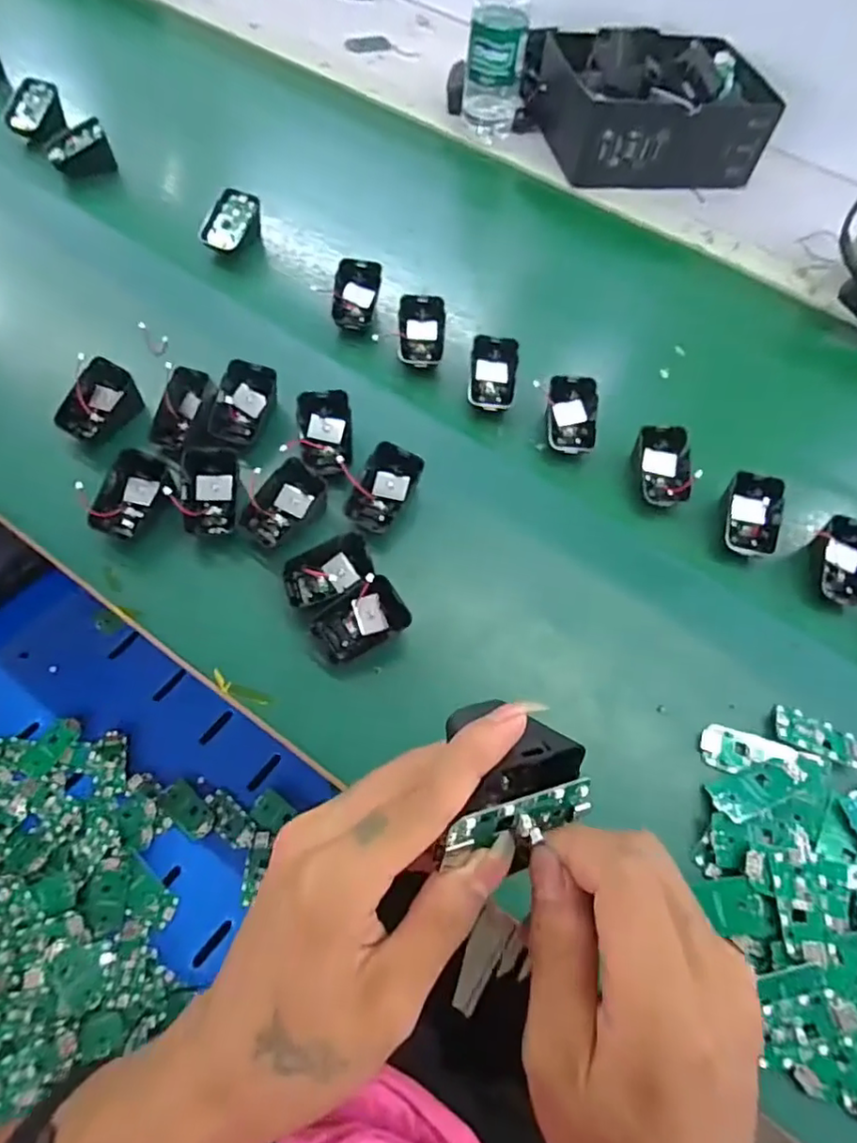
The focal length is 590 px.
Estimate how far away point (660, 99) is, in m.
0.691
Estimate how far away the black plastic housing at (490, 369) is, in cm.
55.4
